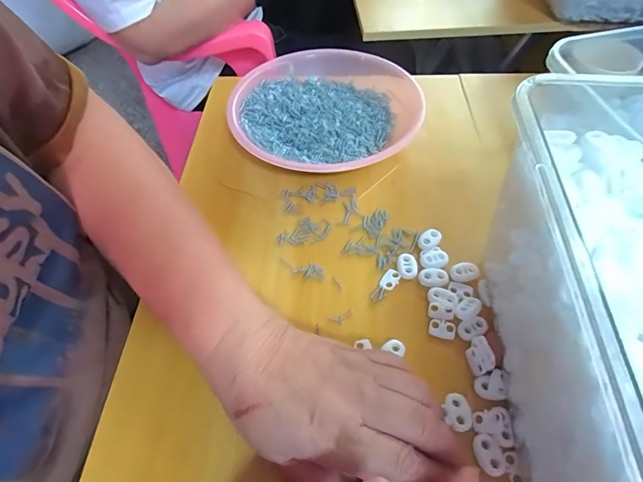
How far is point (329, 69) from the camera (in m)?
0.388
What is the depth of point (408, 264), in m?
0.304
